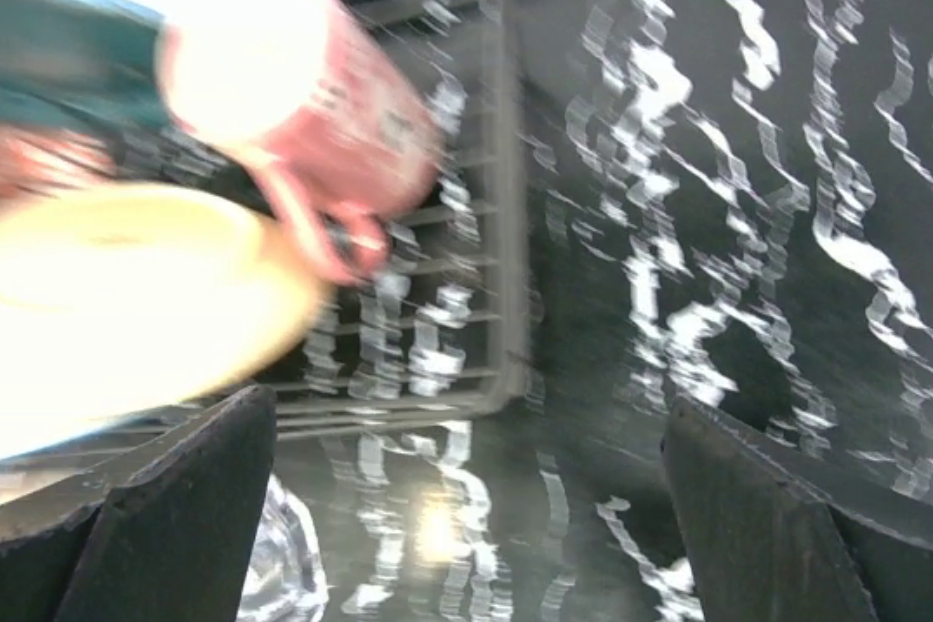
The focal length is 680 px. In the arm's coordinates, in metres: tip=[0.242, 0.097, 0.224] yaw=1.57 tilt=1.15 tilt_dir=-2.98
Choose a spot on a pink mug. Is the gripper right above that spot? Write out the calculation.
Pink mug: at (280, 84)
Going straight down, the gripper lands at: (615, 459)
Error right in the picture ≈ -0.108 m
Error up in the picture ≈ 0.152 m
Picture right, in the arm's axes = (cos(yaw), sin(yaw)) = (cos(1.57), sin(1.57)) = (0.001, 1.000)
Picture up, in the arm's axes = (-sin(yaw), cos(yaw)) = (-1.000, 0.001)
Move = error right · picture right + error up · picture up = -0.108 · (0.001, 1.000) + 0.152 · (-1.000, 0.001) = (-0.152, -0.108) m
Goal = tip + move = (0.242, 0.097) + (-0.152, -0.108) = (0.090, -0.011) m
Length of the move = √((-0.152)² + (-0.108)²) = 0.186 m
Lined up (within 0.02 m)? 0.186 ≥ 0.02, so no
